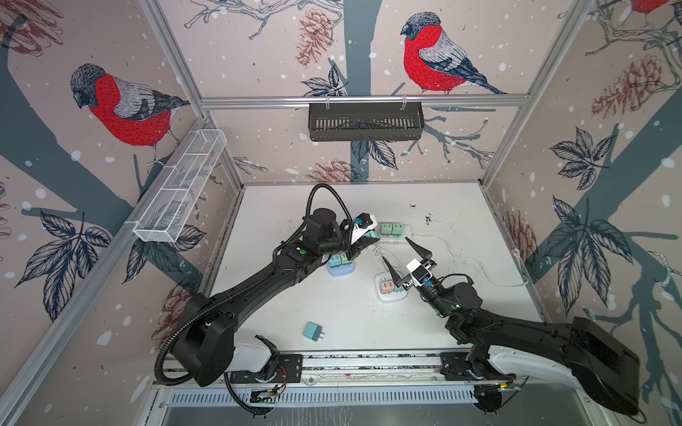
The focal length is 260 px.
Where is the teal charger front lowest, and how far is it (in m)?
(314, 332), 0.794 m
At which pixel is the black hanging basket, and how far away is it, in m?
(351, 121), 1.071 m
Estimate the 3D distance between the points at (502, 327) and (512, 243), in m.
0.633
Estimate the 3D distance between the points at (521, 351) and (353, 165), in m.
0.899
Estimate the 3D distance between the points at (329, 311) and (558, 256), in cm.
76.0
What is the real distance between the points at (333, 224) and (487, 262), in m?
0.673
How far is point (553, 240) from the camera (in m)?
0.842
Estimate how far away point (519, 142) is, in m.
1.032
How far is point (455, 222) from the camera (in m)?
1.088
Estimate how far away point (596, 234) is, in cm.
68.5
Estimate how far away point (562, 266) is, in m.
0.812
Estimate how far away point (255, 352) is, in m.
0.589
